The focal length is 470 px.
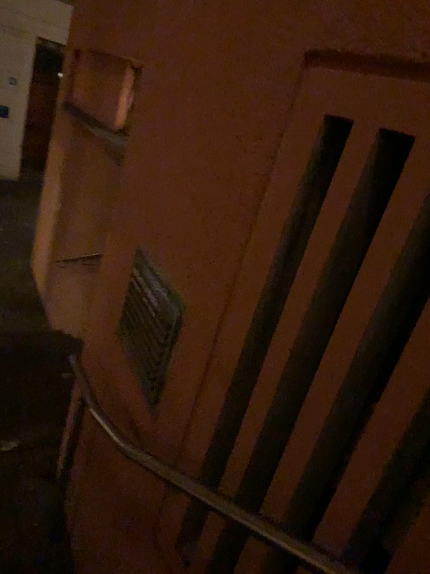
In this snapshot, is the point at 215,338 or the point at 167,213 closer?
the point at 215,338

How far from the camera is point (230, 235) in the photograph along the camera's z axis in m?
1.14

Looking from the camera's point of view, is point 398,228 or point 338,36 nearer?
point 398,228

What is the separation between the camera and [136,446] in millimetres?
1533

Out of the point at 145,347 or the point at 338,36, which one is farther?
the point at 145,347

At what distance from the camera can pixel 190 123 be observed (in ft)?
4.70

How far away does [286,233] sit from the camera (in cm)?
100

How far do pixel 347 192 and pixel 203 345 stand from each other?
57 cm

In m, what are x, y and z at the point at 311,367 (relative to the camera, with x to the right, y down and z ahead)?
(0.21, 0.19, 1.02)

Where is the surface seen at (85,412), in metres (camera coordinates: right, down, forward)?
(-0.62, 0.63, 2.28)

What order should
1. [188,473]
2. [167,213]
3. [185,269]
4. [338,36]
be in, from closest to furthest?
[338,36]
[188,473]
[185,269]
[167,213]

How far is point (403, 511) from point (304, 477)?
19 centimetres

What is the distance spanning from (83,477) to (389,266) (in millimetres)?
1834

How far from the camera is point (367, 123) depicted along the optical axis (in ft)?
2.70

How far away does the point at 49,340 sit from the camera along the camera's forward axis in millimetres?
3783

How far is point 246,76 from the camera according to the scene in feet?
3.74

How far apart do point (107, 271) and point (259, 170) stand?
45.8 inches

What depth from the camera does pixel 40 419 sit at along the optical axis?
112 inches

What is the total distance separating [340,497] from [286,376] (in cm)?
25

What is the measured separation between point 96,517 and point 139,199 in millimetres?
1311

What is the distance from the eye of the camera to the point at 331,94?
0.90 m

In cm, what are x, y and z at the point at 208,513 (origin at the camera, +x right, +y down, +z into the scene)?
(-2, 61, 124)

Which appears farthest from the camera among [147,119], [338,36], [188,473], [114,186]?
[114,186]
